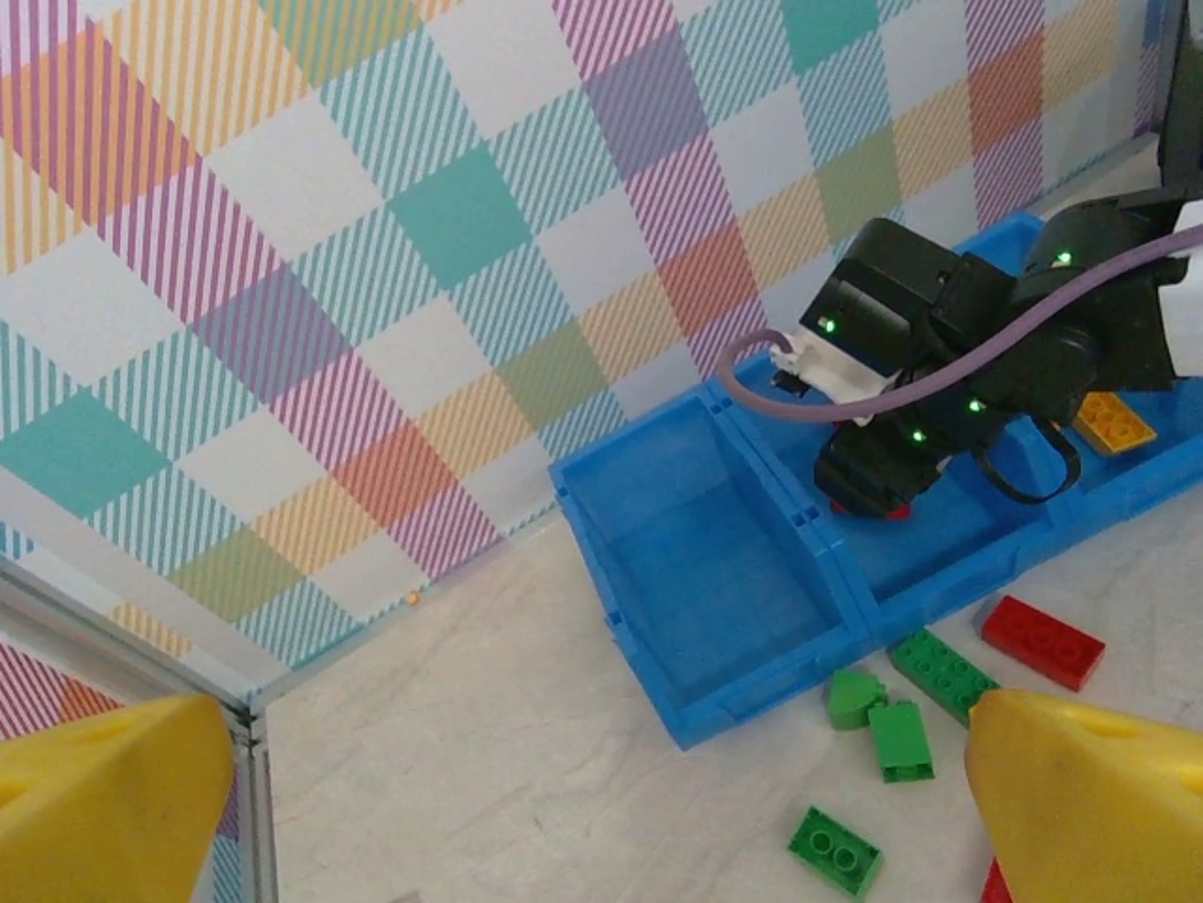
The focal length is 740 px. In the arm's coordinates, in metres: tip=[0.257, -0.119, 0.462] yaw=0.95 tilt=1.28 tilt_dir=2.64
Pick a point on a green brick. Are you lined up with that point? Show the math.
Green brick: pixel (905, 753)
Spot straight below the gripper: below the image
Gap right in the image ≈ 0.050 m
Gap up in the image ≈ 0.159 m
Image right, in the arm's axes = (cos(yaw), sin(yaw)) = (cos(0.95), sin(0.95)) = (0.582, 0.813)
Image up, in the arm's axes = (-sin(yaw), cos(yaw)) = (-0.813, 0.582)
Move = gap right · image right + gap up · image up = 0.050 · (0.582, 0.813) + 0.159 · (-0.813, 0.582) = (-0.100, 0.133) m
New position = tip + move = (0.257, -0.119) + (-0.100, 0.133) = (0.157, 0.014) m
Length of the move = √((-0.100)² + 0.133²) = 0.166 m
Lined up (within 0.02 m)? 0.166 ≥ 0.02, so no
